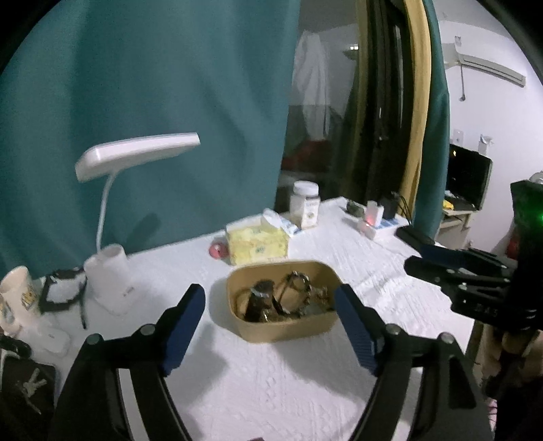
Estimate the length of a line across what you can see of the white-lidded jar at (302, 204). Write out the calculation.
Real size ≈ 7.9 cm
Endpoints: (289, 203), (319, 206)
Apparent size = √((319 - 289)² + (206 - 203)²) = 30 px
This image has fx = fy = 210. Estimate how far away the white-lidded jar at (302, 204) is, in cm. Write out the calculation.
Depth = focal length · real size / apparent size = 210 · 7.9 / 30 = 55.3 cm
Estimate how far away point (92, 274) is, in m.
0.244
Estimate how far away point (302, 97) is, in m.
1.220
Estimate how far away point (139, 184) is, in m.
0.346
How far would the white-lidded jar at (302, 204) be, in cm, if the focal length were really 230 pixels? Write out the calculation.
Depth = focal length · real size / apparent size = 230 · 7.9 / 30 = 60.6 cm
